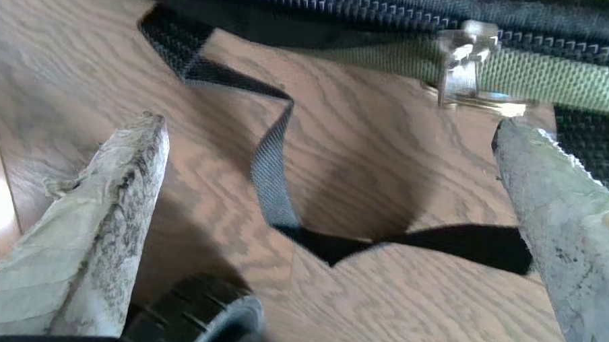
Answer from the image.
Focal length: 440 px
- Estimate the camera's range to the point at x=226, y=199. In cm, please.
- The camera is 37.6 centimeters from the point at x=226, y=199.
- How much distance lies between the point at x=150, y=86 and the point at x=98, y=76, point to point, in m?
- About 0.073 meters apart.
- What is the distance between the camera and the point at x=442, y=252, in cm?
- Close to 28.6 centimeters.
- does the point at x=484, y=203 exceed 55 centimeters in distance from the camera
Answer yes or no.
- No
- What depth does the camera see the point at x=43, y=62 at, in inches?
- Depth: 17.3 inches.
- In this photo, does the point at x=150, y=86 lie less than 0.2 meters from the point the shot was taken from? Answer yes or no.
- No
